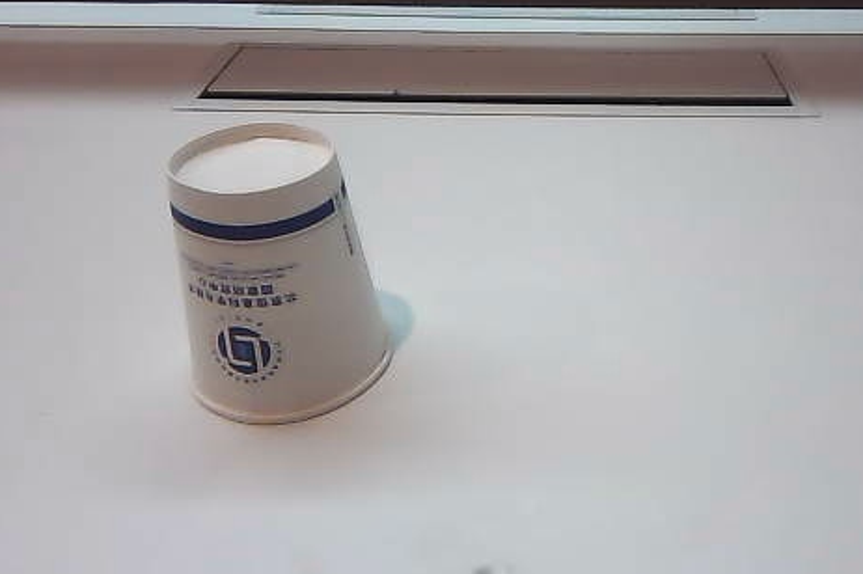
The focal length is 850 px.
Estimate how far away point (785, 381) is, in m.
0.33
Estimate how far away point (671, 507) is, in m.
0.27
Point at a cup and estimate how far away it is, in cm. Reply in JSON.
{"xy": [289, 340], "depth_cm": 28.9}
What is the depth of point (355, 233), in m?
0.30
